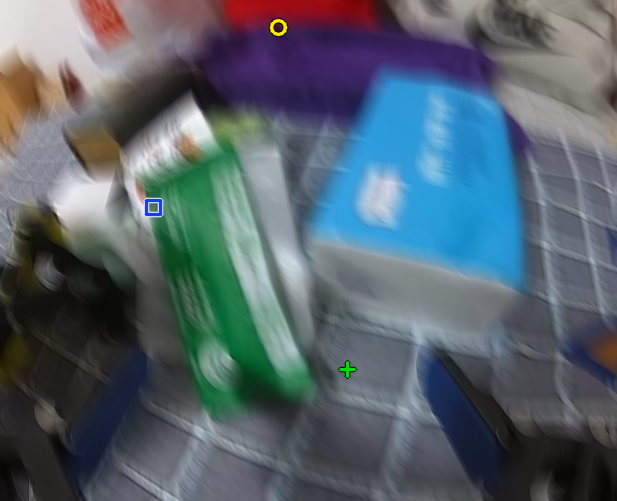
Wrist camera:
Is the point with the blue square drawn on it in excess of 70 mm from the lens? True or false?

True.

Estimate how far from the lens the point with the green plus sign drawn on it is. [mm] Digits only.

139

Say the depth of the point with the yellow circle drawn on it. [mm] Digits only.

385

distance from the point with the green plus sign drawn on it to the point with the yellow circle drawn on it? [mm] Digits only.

453

